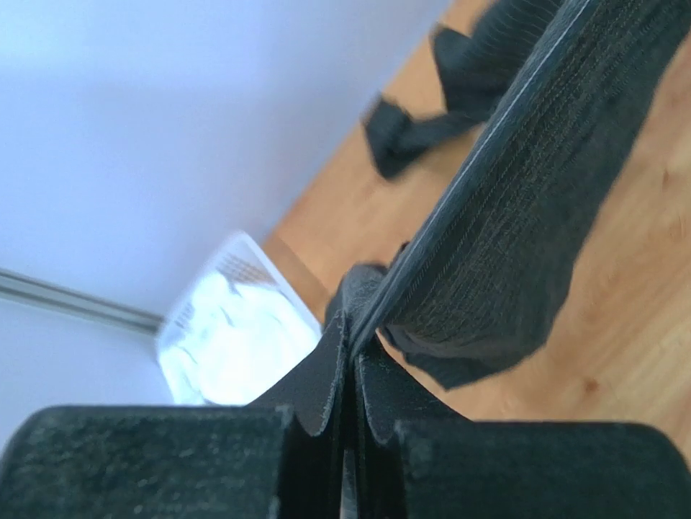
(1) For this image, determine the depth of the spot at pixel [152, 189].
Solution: 74.1 centimetres
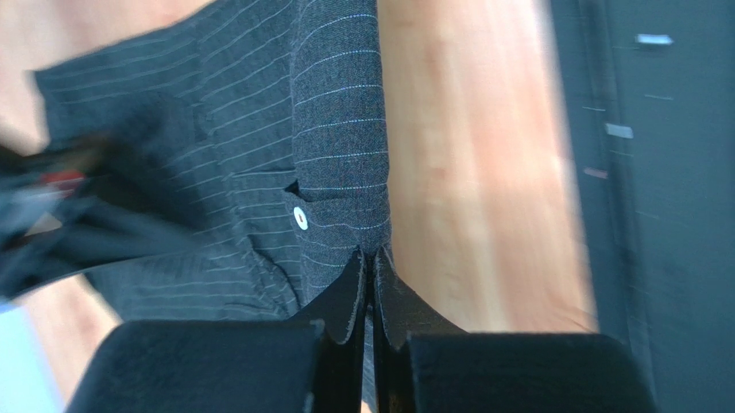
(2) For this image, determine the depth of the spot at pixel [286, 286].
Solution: 30.1 centimetres
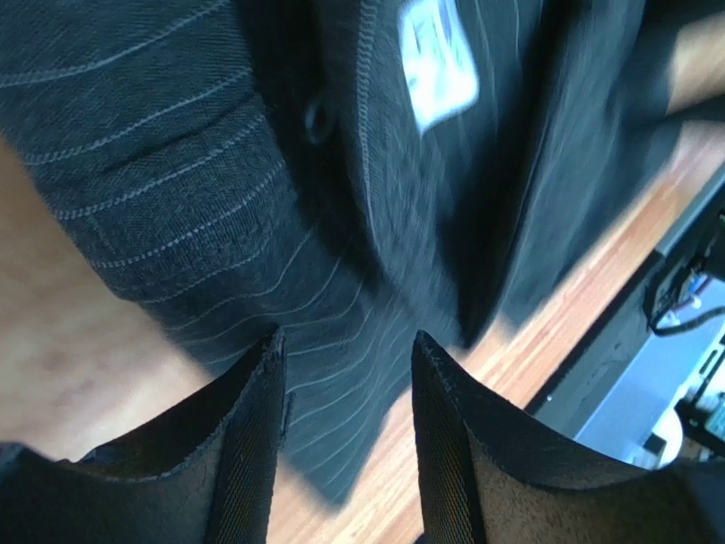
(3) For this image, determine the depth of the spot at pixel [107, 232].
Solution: 11.3 centimetres
